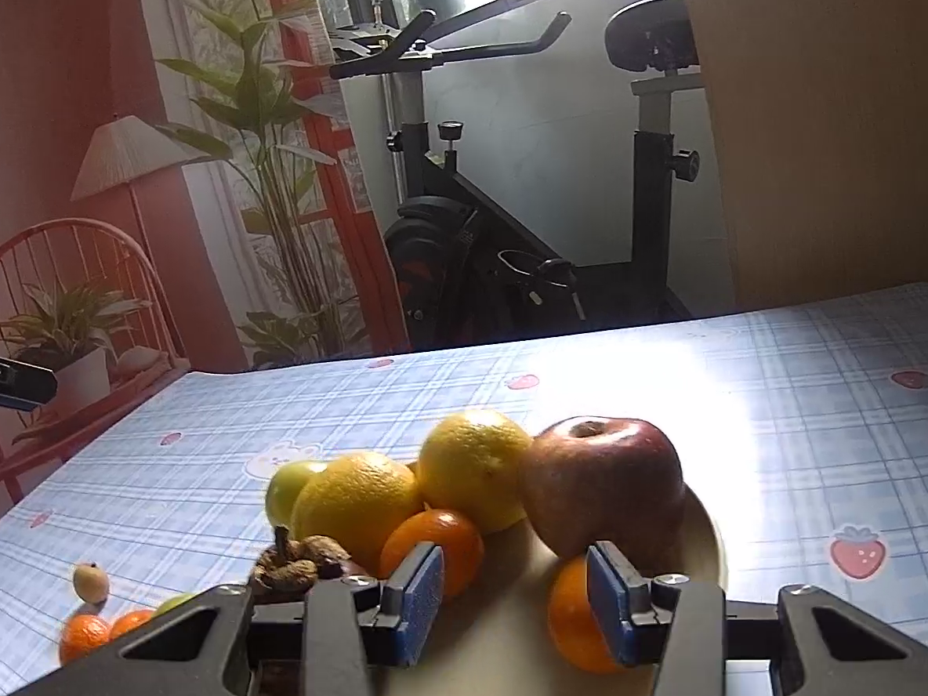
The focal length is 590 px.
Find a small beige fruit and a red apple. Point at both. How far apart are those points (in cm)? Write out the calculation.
Small beige fruit: at (90, 580), depth ~ 27.2 cm
Red apple: at (595, 478), depth ~ 20.4 cm
Gap across the image ~ 28.8 cm
Depth gap = 27.2 - 20.4 = 6.8 cm
Straight-line distance = sqrt(gap across the image**2 + depth gap**2) = sqrt(28.8**2 + 6.8**2) = 29.6 cm
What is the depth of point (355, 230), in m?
1.180
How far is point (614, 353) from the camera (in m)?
0.439
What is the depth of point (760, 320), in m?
0.436
